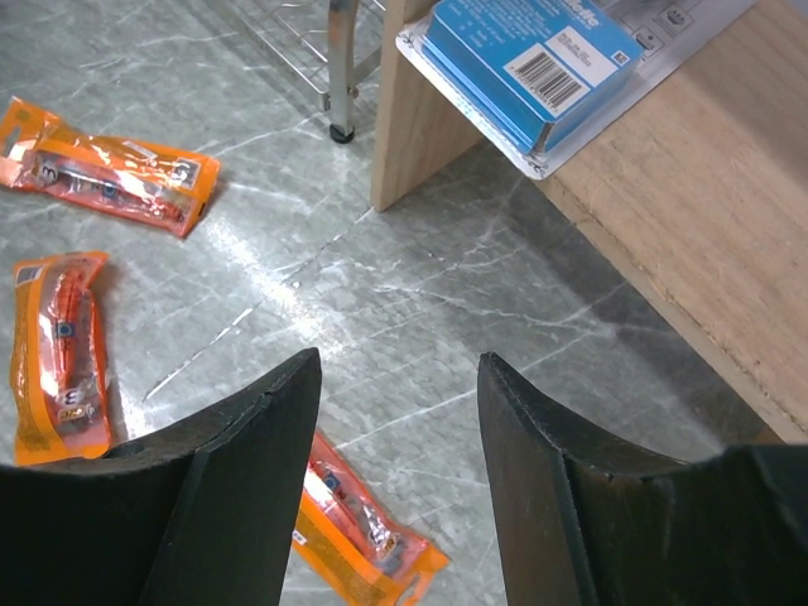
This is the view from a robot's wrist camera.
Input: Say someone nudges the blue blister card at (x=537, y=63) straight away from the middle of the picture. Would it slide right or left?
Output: right
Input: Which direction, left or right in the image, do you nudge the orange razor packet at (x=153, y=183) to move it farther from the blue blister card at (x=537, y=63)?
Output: left
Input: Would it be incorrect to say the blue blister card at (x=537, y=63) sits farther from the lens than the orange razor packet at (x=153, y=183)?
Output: yes
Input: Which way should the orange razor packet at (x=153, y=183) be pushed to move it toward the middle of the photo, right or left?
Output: right
